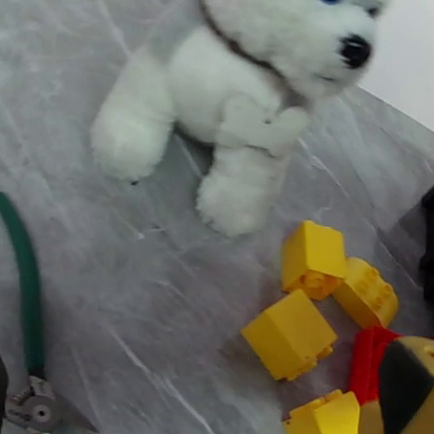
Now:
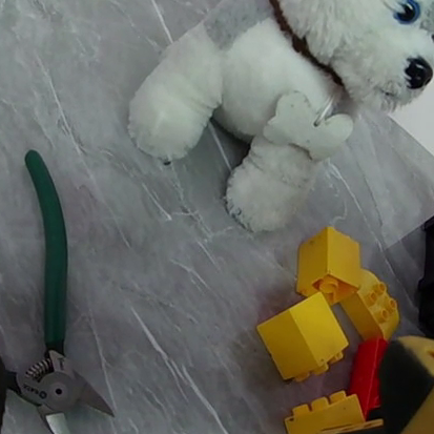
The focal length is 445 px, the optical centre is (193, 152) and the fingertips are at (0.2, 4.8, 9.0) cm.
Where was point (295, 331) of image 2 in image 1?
[276, 332]
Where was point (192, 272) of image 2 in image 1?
[168, 286]
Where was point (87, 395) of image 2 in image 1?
[70, 415]
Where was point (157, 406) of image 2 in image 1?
[142, 419]
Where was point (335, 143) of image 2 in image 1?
[291, 137]
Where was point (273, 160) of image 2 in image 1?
[236, 163]
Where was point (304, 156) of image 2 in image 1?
[264, 155]
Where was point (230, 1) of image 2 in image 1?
[166, 15]
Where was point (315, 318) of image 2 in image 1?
[296, 317]
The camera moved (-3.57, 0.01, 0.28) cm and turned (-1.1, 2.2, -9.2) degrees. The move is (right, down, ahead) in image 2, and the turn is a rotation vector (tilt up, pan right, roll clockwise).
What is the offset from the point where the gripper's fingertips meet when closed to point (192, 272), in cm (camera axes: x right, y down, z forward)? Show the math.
Match in image 1: (168, 286)
Lens distortion: small
With the camera's turn undone = (168, 286) rotated by (1.1, -2.2, 9.2) degrees = (131, 270)
Shift in x = 131 - 192 = -61 px
Pixels from centre = 131 - 193 = -62 px
Depth = (focal length * move right - pixels from centre * move ahead) / shift = (445 * (-3.57) - (-62) * 0.28) / (-61) = (-1588.65 - (-17.36)) / (-61) = -1571.29 / (-61) = 25.8 cm
Right of the camera ≈ -0.1 cm
Down from the camera ≈ 7.1 cm
From the fingertips = (right, down, depth) - fingertips = (-0.1, 7.1, 25.8) - (0.2, 4.8, 9.0) = (-0.3, 2.3, 16.8) cm
Would the fingertips close on that exact spot? no
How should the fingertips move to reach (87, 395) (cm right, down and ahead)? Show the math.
Match in image 1: (70, 415)
Lens distortion: too large to triangulate
Depth by eye ≈ 16.7 cm
Right of the camera ≈ -4.6 cm
Down from the camera ≈ 10.6 cm
From the fingertips = (right, down, depth) - fingertips = (-4.6, 10.6, 16.7) - (0.2, 4.8, 9.0) = (-4.8, 5.8, 7.7) cm
Would the fingertips close on that exact spot? no
